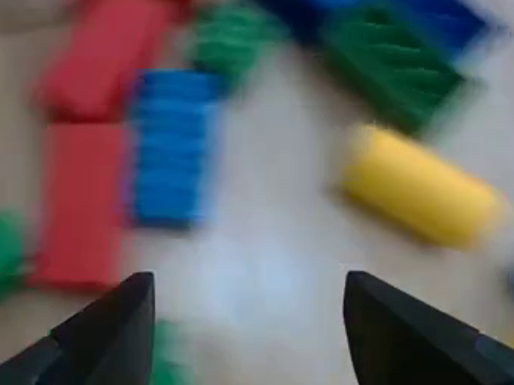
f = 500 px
**To drag a cursor across this photo from the blue block seen at x=171, y=149 to the red block seen at x=88, y=194, which way would you move the mouse, left or right?**
Left.

**Of the blue block seen at x=171, y=149 or the red block seen at x=88, y=194, which one would someone be wrong to call the one on the right in this photo?**
The red block.

